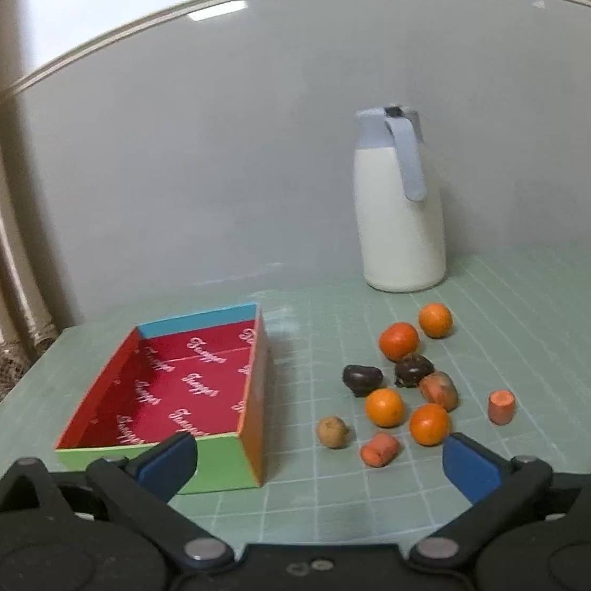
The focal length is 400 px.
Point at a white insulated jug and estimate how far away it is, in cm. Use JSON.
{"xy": [398, 206], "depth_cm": 48.6}
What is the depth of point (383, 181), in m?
0.476
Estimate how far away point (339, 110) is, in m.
0.562
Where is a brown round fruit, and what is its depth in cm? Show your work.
Location: (333, 431)
Opposite edges: (316, 432), (349, 432)
Size in the image = 349 - 316 = 33 px
Physical size ≈ 2.5 cm
Distance from the camera = focal length · physical size / size in the image = 400 · 2.5 / 33 = 30.3 cm
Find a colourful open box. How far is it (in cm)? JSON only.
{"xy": [173, 391], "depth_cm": 40.9}
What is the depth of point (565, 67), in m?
0.504
